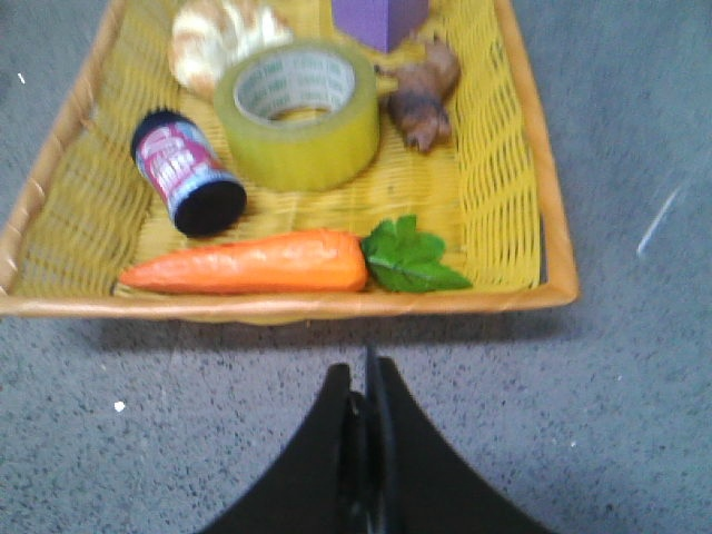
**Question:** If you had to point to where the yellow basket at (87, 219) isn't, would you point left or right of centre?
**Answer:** right

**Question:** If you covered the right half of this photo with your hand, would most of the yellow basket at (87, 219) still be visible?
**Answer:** yes

